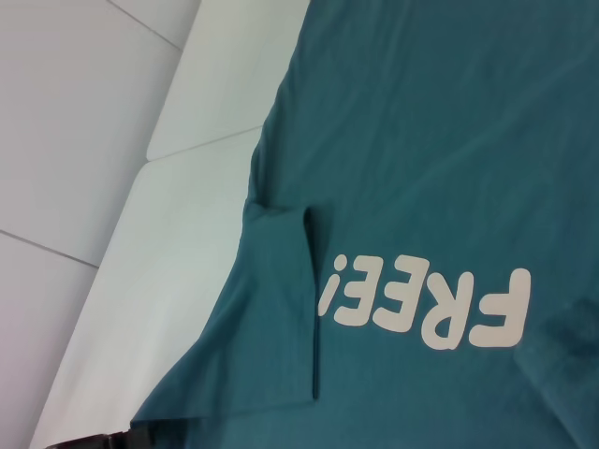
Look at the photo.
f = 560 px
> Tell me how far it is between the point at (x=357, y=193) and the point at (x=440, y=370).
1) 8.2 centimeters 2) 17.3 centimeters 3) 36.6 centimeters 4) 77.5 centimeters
2)
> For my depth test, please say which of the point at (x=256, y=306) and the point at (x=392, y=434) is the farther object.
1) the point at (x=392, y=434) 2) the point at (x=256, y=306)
2)
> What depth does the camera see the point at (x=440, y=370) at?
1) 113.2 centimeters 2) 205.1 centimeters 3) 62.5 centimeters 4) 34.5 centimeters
4)
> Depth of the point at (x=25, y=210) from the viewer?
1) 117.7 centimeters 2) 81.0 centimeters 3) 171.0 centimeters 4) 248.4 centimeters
2)
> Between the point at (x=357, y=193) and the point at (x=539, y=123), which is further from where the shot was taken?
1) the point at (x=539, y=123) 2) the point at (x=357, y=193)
2)
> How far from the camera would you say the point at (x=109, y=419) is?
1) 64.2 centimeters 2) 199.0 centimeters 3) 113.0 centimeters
1)
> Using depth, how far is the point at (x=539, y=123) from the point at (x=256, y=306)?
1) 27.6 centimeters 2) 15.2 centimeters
1)
